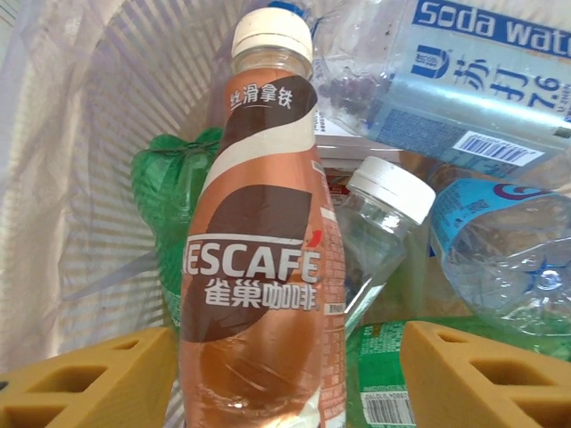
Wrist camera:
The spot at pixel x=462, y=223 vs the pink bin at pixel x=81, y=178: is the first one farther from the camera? Yep
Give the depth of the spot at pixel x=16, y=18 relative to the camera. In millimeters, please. 105 millimeters
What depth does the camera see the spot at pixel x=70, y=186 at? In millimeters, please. 117 millimeters
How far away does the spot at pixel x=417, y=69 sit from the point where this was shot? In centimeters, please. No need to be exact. 14 centimeters
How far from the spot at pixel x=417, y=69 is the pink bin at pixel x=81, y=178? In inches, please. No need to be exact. 5 inches
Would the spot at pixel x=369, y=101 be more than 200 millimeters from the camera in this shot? Nope
